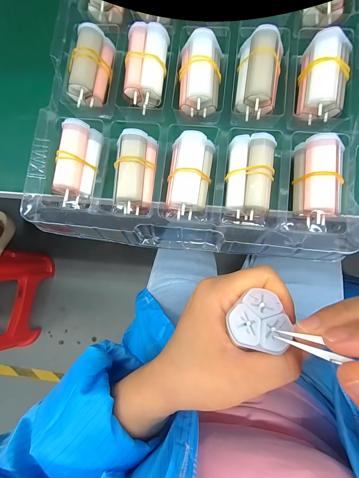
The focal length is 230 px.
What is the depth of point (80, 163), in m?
0.199
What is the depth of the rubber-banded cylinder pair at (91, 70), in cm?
21.9
